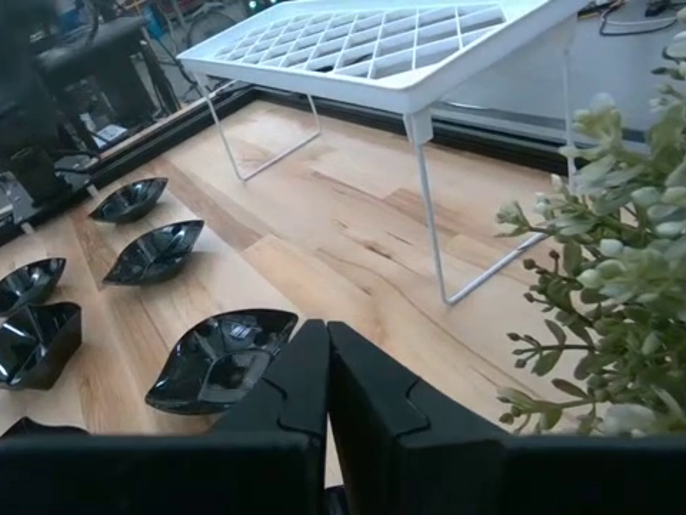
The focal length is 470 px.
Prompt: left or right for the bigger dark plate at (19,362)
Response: Left, judging by the image.

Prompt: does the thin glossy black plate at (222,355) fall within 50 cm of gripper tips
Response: yes

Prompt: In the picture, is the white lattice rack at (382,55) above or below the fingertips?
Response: The white lattice rack at (382,55) appears above the fingertips in the picture.

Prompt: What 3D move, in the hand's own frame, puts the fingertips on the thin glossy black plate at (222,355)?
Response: The gripper should go 5 cm left, 11 cm down and 17 cm forward.

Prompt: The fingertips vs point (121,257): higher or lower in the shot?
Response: In the shot, the fingertips appear lower than point (121,257).

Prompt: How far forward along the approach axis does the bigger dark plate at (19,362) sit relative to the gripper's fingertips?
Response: 26 cm ahead.

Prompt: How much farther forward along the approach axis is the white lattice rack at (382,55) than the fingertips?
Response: That'd be 21 cm.

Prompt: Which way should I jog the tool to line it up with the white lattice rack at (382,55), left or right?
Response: The white lattice rack at (382,55)? right.

